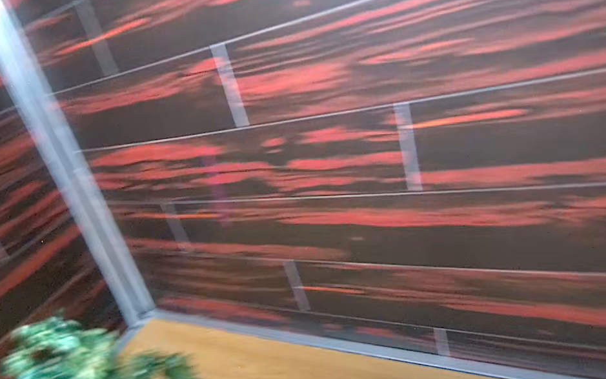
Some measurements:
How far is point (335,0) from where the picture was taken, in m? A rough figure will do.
0.50 m
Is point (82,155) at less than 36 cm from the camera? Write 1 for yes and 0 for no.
0
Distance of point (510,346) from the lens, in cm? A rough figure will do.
63 cm
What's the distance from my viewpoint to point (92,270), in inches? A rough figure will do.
36 in
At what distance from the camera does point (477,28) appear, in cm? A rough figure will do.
46 cm
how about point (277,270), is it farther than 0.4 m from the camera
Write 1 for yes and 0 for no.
1
